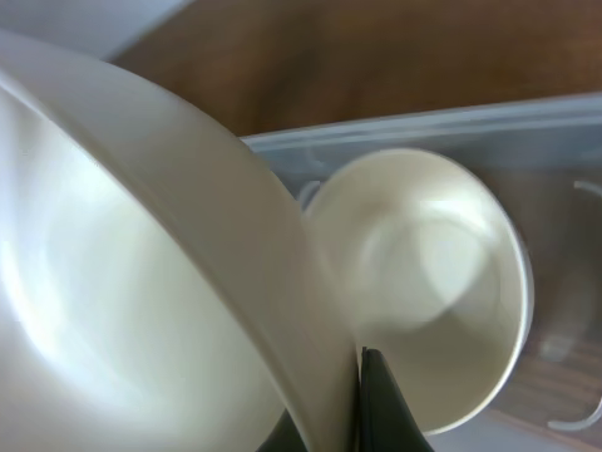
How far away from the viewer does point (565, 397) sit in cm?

About 22.5 cm.

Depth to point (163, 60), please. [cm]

About 68.4 cm.

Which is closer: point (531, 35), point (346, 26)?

Point (531, 35).

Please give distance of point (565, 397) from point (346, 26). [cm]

About 34.2 cm.

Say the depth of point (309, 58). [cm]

About 41.3 cm.

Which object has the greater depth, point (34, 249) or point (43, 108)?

Point (34, 249).

